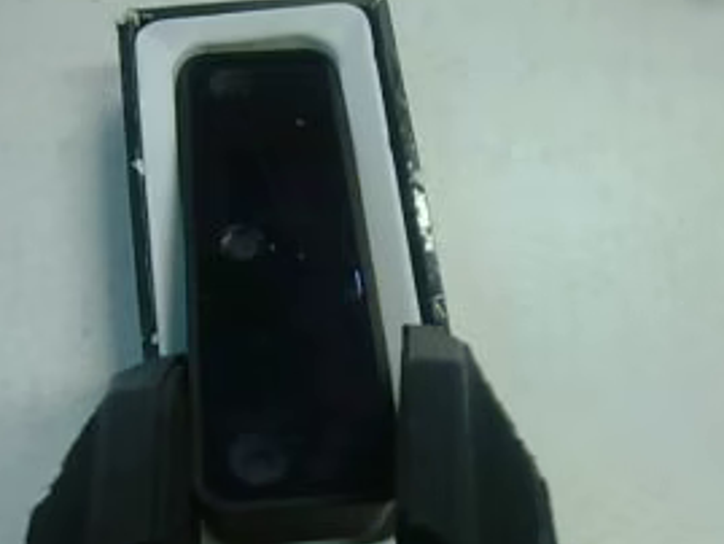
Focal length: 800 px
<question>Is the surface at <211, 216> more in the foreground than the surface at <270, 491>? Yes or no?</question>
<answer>No.</answer>
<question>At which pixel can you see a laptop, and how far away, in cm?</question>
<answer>I can't spot any laptop.</answer>
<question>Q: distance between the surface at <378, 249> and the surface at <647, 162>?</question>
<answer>7.7 centimetres.</answer>
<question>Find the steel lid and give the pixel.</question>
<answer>I can't spot any steel lid.</answer>
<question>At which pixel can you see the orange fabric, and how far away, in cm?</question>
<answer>I can't spot any orange fabric.</answer>
